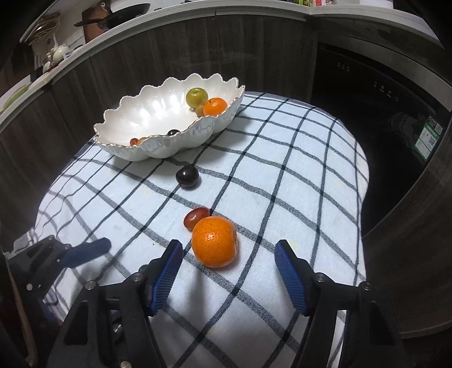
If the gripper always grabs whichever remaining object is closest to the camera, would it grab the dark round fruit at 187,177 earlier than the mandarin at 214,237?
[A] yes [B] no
B
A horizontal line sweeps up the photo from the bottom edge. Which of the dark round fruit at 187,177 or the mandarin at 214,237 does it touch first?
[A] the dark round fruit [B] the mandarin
B
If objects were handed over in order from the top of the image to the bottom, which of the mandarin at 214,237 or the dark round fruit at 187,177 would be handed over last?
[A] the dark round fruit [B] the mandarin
B
